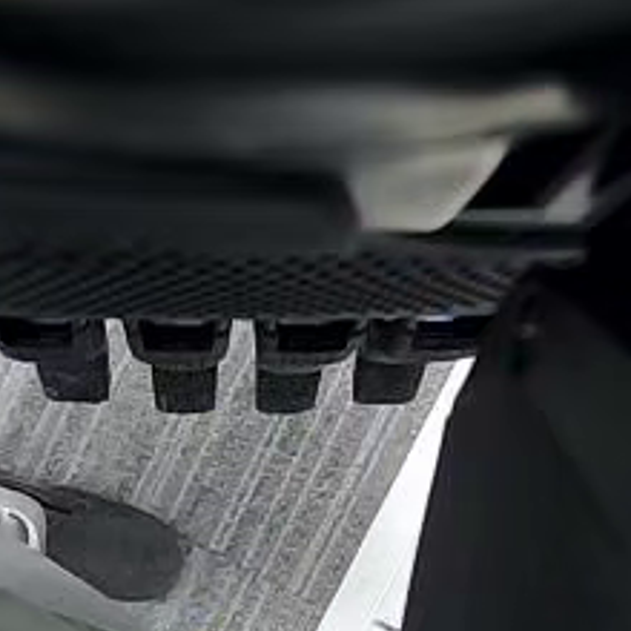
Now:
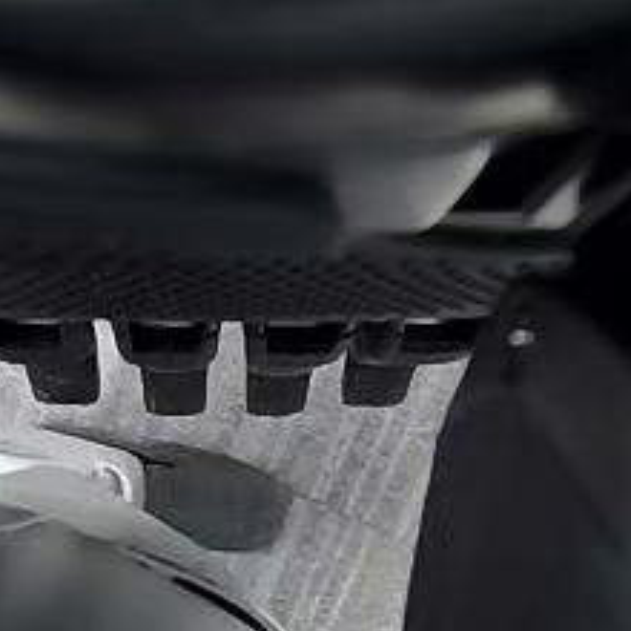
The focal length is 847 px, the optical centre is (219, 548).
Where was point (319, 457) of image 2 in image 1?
[219, 509]
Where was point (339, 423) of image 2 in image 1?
[242, 475]
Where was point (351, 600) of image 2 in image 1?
out of view
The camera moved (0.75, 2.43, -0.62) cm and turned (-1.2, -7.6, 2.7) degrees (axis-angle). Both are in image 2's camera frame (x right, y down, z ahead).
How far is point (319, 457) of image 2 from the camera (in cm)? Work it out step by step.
Same point in image 1: (219, 509)
Lens distortion: small
With the camera's turn undone = (219, 509) rotated by (1.2, 7.6, -2.7) degrees = (330, 488)
Disparity in y = 488 - 457 = 31 px
Pixels from centre = 488 - 548 = -60 px
Depth = (focal length * move down - pixels from centre * move ahead) / disparity = (847 * 2.43 - (-60) * (-0.62)) / 31 = (2058.21 - 37.2) / 31 = 2021.01 / 31 = 65.2 cm
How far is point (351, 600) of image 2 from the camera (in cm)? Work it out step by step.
Same point in image 1: out of view, so can't triangulate
Depth ≈ 66.8 cm
